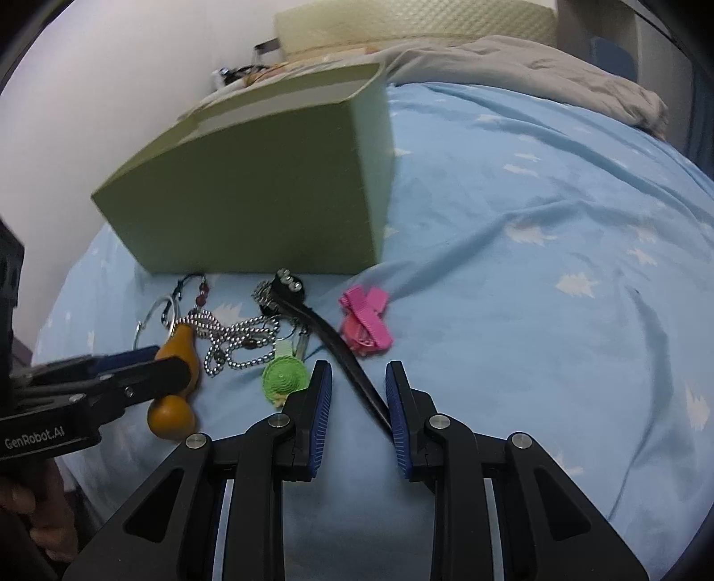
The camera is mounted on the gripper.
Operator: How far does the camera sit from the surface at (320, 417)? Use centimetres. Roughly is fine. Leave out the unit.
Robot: 9
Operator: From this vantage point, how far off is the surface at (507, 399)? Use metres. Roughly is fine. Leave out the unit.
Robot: 0.11
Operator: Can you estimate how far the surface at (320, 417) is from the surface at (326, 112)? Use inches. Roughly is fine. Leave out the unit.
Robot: 5
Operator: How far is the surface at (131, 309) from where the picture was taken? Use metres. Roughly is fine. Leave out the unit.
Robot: 0.21
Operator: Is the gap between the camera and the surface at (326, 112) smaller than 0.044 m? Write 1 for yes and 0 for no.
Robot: 0
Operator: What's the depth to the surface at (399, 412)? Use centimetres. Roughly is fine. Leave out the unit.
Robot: 9
